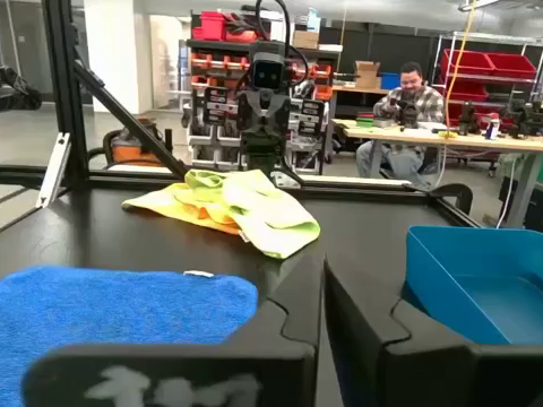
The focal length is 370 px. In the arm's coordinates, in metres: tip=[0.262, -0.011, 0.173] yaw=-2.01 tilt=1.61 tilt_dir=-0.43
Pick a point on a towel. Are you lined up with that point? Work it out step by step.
Towel: at (54, 306)
Where the gripper would land if lowered vertically: below the image
Offset right in the image: about -0.228 m
Offset up in the image: about 0.211 m
Image right, in the arm's axes = (cos(yaw), sin(yaw)) = (cos(-2.01), sin(-2.01)) = (-0.425, -0.905)
Image up, in the arm's axes = (-sin(yaw), cos(yaw)) = (0.905, -0.425)
Move = offset right * image right + offset up * image up = -0.228 * (-0.425, -0.905) + 0.211 * (0.905, -0.425) = (0.288, 0.117) m
Target = tip + move = (0.262, -0.011) + (0.288, 0.117) = (0.550, 0.106) m
Distance to move = sqrt(0.288^2 + 0.117^2) = 0.311 m
Lined up (within 0.02 m)? 0.311 >= 0.02, so no
